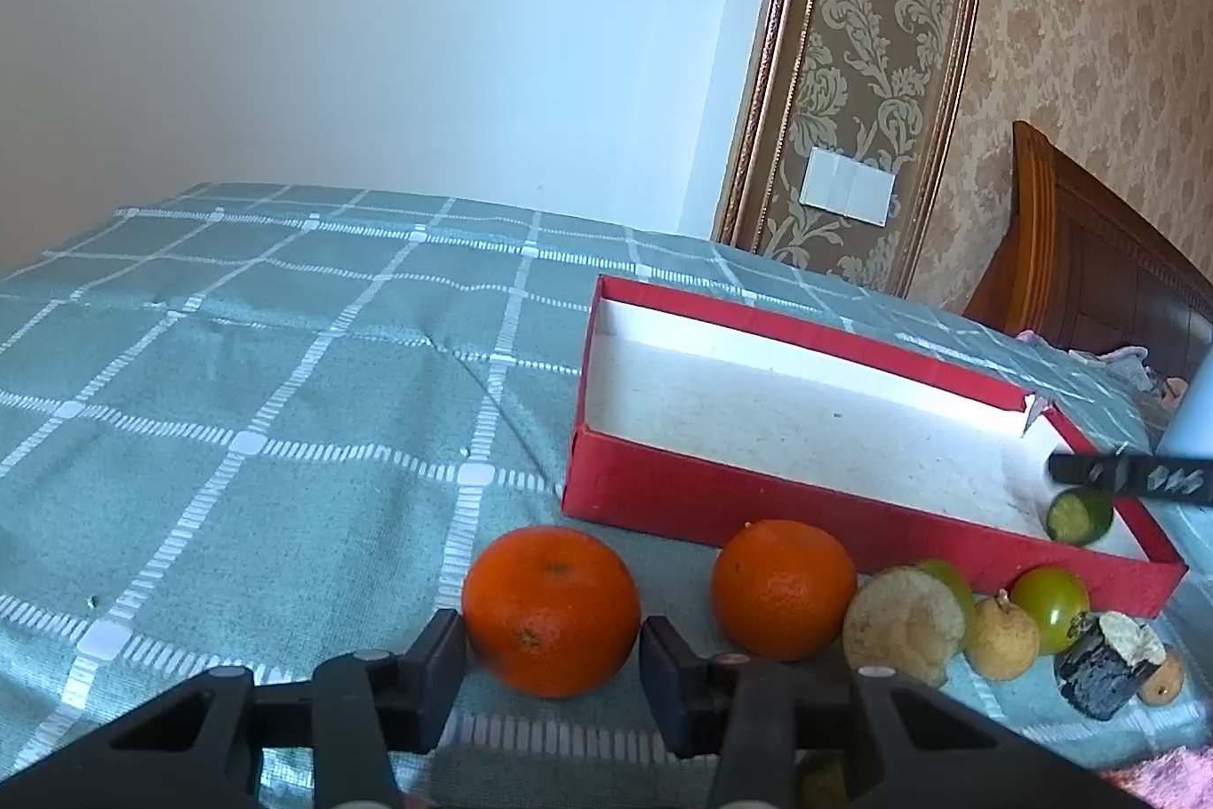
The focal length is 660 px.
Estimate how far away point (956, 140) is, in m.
0.91
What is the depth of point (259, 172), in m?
0.74
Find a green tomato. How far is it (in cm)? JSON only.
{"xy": [1051, 609], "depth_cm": 18.7}
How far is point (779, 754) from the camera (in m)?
0.07
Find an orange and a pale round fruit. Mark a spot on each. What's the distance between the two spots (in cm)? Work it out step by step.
Orange: at (549, 609), depth ≈ 14.0 cm
Pale round fruit: at (904, 622), depth ≈ 15.2 cm
Gap in the image plane ≈ 9.3 cm
Depth gap = 15.2 - 14.0 = 1.2 cm
Total distance = sqrt(gap in the image plane^2 + depth gap^2) = sqrt(9.3^2 + 1.2^2) = 9.4 cm
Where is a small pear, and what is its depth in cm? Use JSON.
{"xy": [1001, 636], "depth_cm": 17.7}
